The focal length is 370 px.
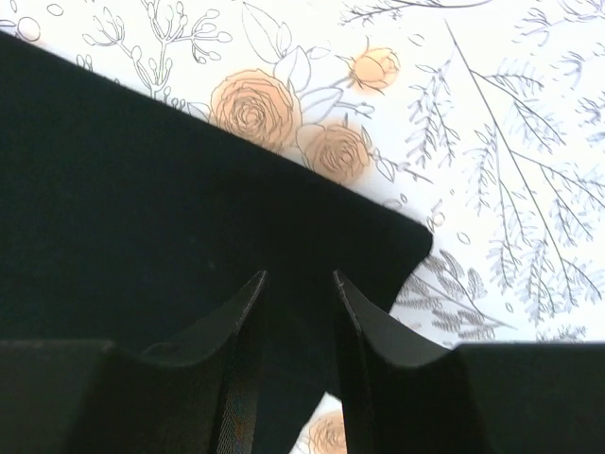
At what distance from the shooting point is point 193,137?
0.526 feet

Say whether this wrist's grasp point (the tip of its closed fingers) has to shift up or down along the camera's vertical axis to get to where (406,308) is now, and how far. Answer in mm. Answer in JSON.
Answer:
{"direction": "down", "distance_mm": 20}

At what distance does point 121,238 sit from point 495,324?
19.3 centimetres

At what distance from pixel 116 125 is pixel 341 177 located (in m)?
0.10

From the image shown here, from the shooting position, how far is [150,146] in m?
0.16

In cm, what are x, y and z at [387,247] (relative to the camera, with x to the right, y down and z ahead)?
(3.9, 0.8, 17.4)

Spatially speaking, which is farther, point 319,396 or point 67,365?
point 319,396

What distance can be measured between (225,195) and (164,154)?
0.03 metres

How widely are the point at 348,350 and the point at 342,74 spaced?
0.12 meters

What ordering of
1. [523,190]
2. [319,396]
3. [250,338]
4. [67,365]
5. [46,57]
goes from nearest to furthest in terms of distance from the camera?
[67,365] → [250,338] → [46,57] → [523,190] → [319,396]

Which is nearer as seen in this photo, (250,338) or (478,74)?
(250,338)

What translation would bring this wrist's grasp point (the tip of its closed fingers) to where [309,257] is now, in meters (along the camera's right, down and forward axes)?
(0.005, -0.007, 0.027)

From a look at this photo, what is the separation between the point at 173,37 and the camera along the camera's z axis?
152 mm

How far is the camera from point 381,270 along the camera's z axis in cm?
17.8

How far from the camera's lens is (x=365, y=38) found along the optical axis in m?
0.15

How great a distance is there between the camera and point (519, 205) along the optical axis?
6.85 inches

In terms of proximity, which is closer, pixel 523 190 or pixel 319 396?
pixel 523 190

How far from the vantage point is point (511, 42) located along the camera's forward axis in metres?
0.15

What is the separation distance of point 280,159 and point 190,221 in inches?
2.01

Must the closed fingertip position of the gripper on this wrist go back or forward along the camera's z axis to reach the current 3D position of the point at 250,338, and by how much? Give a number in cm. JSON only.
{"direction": "back", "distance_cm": 4.9}

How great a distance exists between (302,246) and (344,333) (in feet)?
0.25

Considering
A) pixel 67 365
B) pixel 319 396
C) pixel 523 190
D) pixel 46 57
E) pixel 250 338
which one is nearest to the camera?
pixel 67 365

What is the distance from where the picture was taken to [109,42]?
0.500ft

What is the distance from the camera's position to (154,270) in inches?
7.07

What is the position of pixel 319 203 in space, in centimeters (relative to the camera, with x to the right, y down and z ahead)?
(0.7, -1.2, 16.8)

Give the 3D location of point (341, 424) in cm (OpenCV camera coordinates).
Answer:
(2.2, 11.0, 21.0)

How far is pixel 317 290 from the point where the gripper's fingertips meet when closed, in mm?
35
